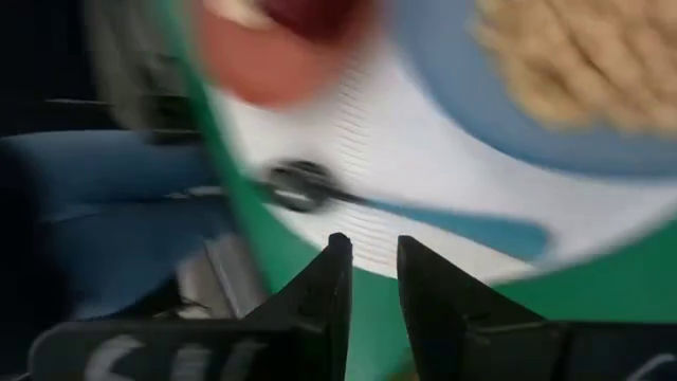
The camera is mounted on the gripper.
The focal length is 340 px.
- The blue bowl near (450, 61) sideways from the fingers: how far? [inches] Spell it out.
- right: two inches
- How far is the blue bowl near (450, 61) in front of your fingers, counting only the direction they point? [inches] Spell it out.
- four inches
